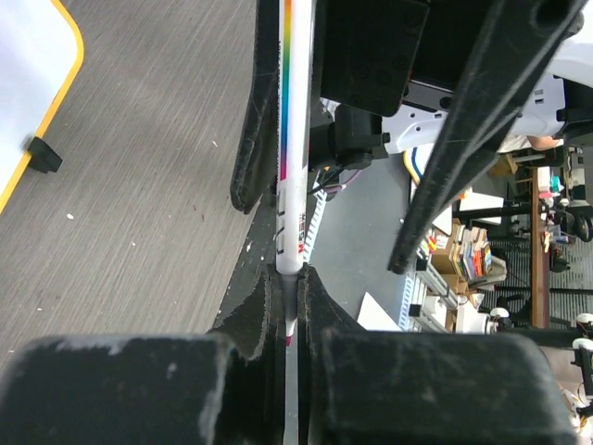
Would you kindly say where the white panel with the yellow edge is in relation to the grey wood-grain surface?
The white panel with the yellow edge is on the grey wood-grain surface, at the upper left.
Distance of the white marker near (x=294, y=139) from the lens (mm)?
114
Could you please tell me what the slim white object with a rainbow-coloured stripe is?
A marker or pen
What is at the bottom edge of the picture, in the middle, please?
Black gripper fingers
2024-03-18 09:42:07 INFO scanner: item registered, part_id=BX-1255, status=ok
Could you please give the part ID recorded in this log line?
BX-1255
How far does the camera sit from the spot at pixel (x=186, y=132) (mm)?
415
